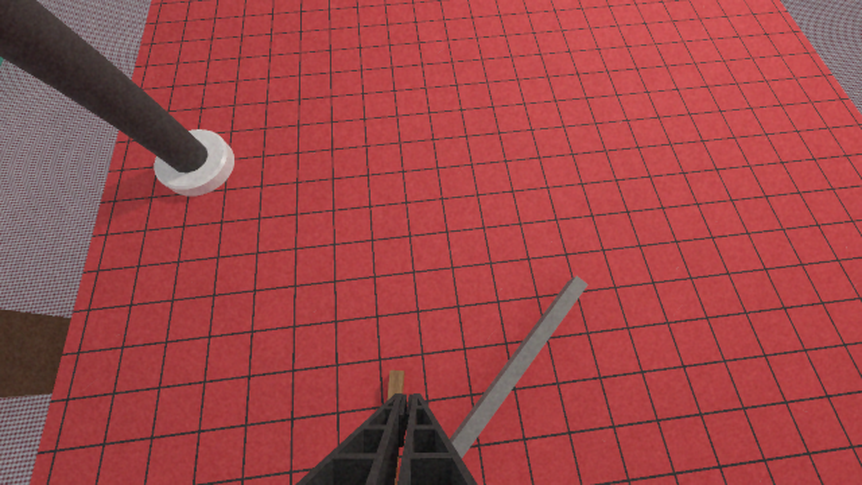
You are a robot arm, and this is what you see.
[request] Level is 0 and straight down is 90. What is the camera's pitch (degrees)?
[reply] 70
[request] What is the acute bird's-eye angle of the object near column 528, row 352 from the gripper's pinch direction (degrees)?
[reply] 48
